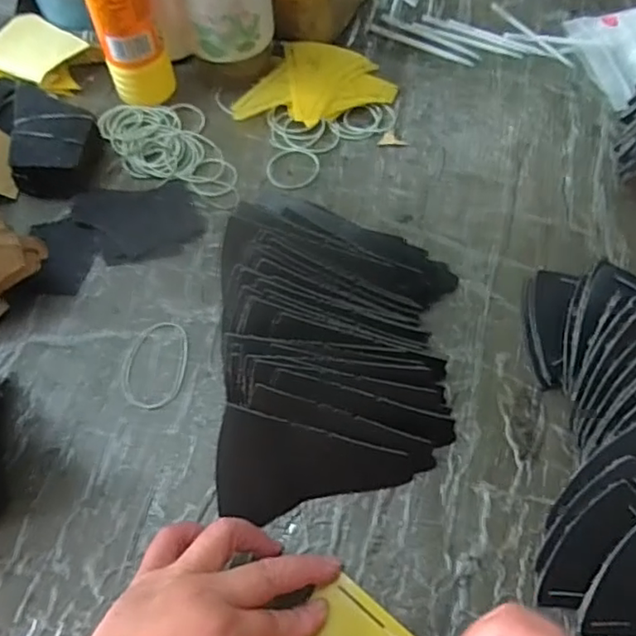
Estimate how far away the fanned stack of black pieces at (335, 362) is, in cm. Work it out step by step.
Edge pixels: (271, 201), (271, 521)
Actual span: about 21.5 cm
Apparent span = 521 - 201 = 320 px
Focal length: about 610 px
Depth = focal length * actual span / apparent span = 610 * 21.5 / 320 = 41.0 cm
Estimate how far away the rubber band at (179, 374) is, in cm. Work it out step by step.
Edge pixels: (156, 323), (156, 410)
Actual span: about 6.3 cm
Apparent span = 410 - 323 = 87 px
Depth = focal length * actual span / apparent span = 610 * 6.3 / 87 = 44.2 cm
